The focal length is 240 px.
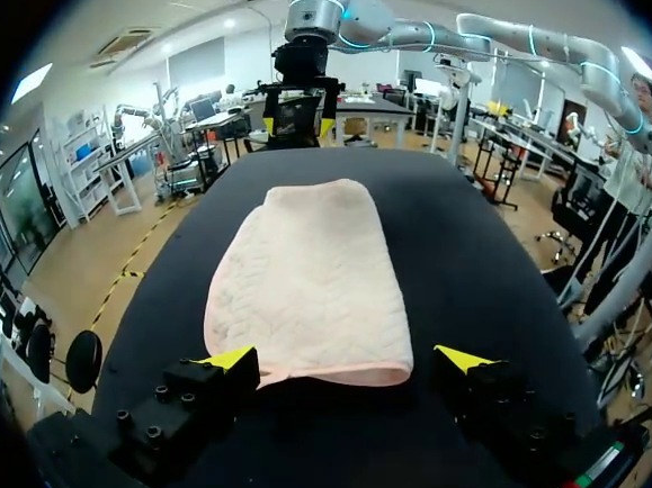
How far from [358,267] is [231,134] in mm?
3227

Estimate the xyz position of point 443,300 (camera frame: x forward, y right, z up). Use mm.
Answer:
(261, 143, -68)

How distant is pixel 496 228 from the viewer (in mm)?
374

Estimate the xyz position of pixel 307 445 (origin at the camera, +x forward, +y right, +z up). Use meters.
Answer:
(0.148, -0.019, -0.170)

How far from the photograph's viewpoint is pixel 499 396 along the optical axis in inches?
2.12

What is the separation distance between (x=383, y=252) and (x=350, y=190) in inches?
5.87

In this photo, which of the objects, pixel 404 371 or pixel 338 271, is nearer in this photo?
pixel 404 371

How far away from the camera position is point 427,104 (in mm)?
2675

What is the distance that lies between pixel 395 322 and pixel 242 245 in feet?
0.81

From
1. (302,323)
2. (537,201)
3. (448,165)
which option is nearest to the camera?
(302,323)

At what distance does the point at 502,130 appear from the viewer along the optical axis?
58.60 inches

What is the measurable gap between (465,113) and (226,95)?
3.42m

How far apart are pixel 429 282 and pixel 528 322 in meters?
0.16

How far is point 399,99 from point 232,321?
4.13m

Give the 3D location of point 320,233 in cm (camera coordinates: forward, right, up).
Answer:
(34.2, -0.8, 1.5)

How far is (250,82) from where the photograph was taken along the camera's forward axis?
330.8 cm

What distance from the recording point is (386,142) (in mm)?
2824

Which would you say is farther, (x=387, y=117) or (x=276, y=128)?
(x=387, y=117)

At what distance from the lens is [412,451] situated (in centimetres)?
13.6

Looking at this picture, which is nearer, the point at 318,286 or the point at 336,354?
the point at 336,354

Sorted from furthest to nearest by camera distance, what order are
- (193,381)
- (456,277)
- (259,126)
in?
(259,126) > (456,277) > (193,381)

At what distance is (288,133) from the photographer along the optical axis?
1.55m

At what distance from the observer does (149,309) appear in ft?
0.85
